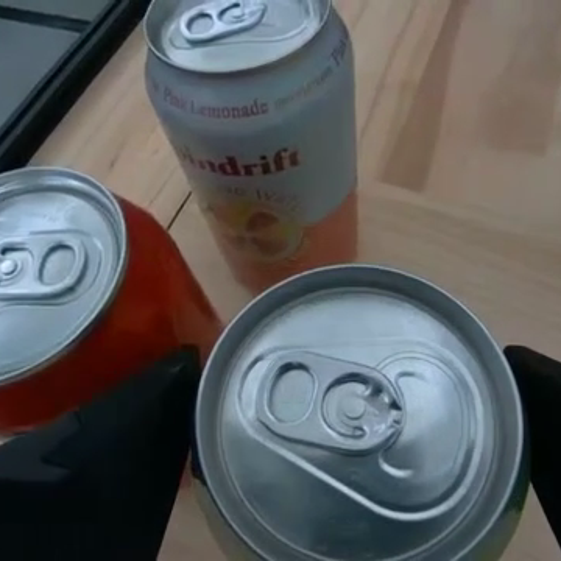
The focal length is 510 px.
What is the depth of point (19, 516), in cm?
4.8
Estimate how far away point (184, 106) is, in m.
0.142
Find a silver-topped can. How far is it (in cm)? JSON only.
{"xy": [360, 423], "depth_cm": 8.6}
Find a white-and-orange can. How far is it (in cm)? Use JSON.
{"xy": [250, 70], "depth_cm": 13.3}
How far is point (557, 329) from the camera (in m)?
0.215
